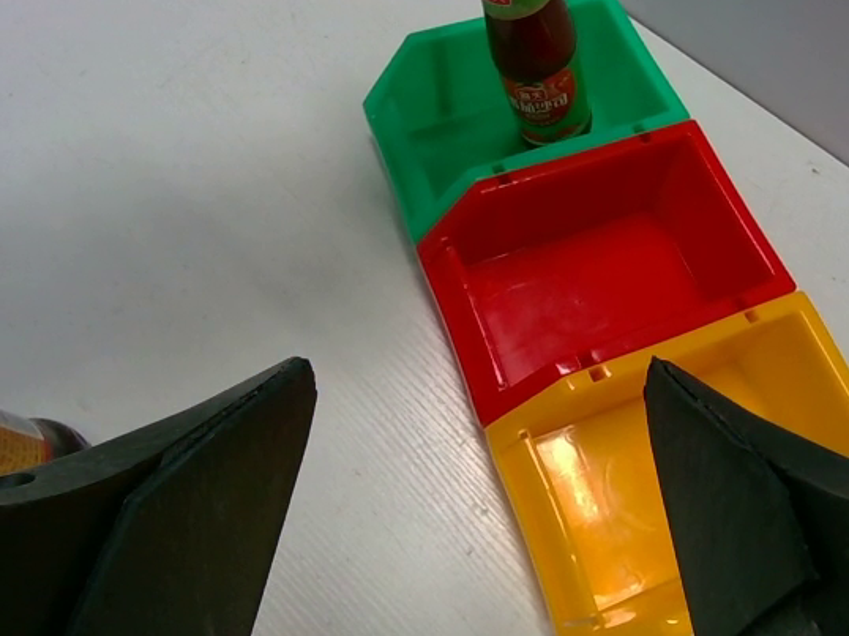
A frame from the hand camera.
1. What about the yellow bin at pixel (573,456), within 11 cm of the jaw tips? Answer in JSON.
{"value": false}
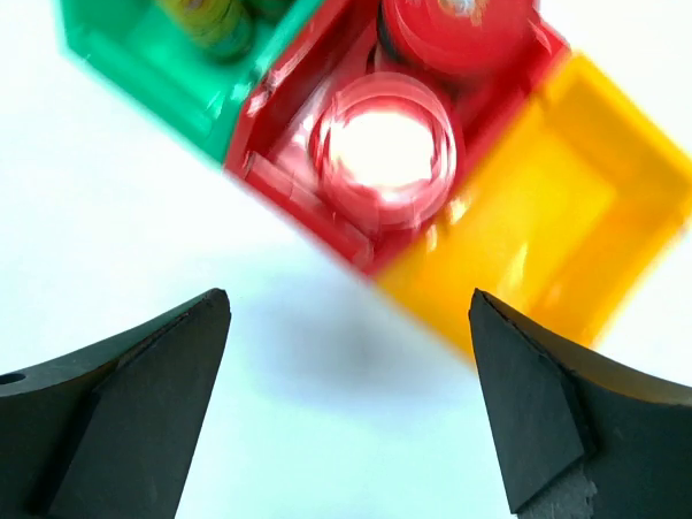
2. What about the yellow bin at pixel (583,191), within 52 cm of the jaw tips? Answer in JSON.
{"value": true}
